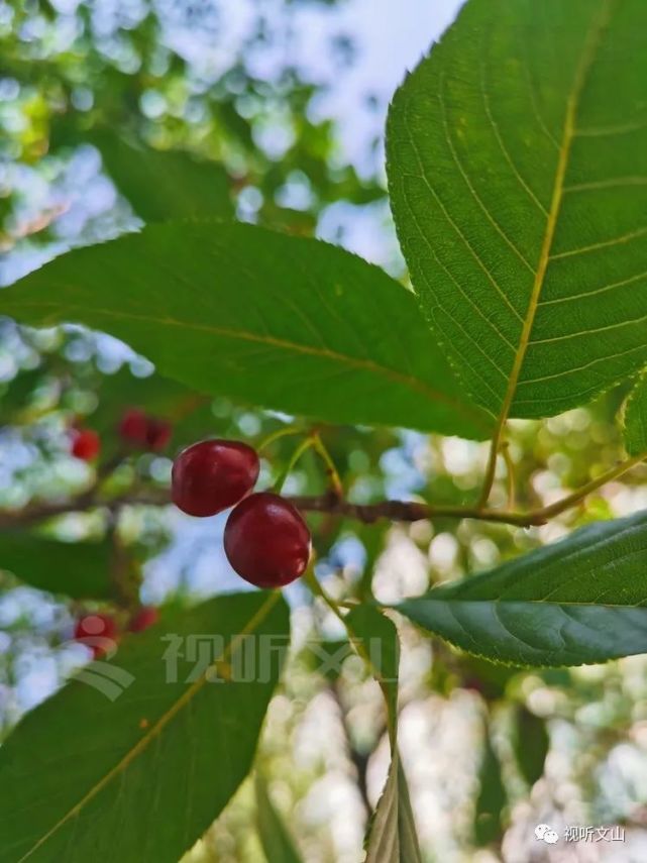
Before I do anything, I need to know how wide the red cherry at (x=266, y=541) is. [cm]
Looks like 1.1 cm.
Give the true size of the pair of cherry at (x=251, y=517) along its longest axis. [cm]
Probably 2.1 cm.
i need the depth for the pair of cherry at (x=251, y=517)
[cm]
It's roughly 15.7 cm from the lens.
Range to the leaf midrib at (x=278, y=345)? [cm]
Estimated at 16.7 cm.
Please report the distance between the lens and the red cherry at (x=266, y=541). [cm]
15.6 cm or so.
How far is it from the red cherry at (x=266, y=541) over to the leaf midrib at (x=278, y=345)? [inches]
Straight line: 1.1 in.
